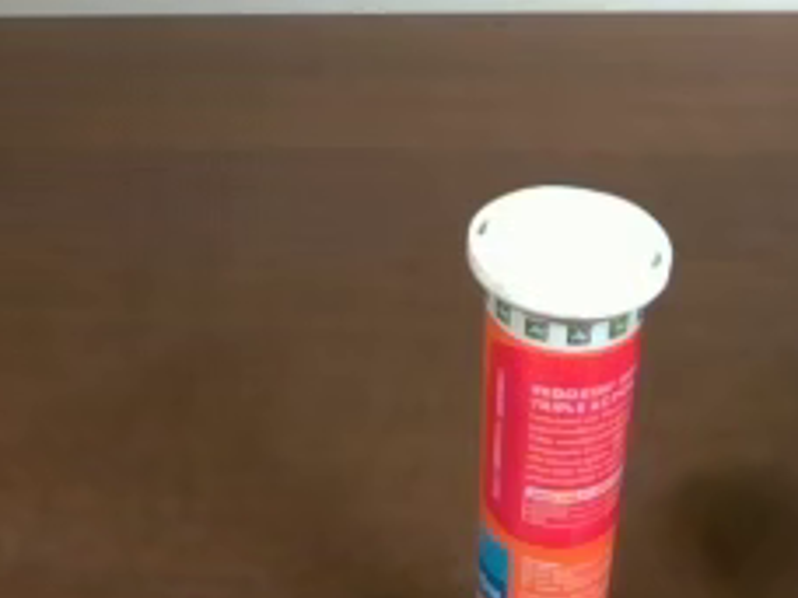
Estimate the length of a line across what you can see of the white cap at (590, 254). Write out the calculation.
Real size: about 3.2 cm
Endpoints: (472, 240), (670, 265)
Size in pixels = sqrt((670 - 472)^2 + (265 - 240)^2) = 200 px
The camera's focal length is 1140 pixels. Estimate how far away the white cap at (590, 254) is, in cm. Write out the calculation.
Depth = focal length * real size / size in pixels = 1140 * 3.2 / 200 = 18.2 cm
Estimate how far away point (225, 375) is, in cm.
37.8
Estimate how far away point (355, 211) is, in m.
0.462
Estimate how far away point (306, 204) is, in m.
0.470
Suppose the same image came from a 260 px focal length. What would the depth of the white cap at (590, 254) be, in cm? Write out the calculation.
Depth = focal length * real size / size in pixels = 260 * 3.2 / 200 = 4.2 cm
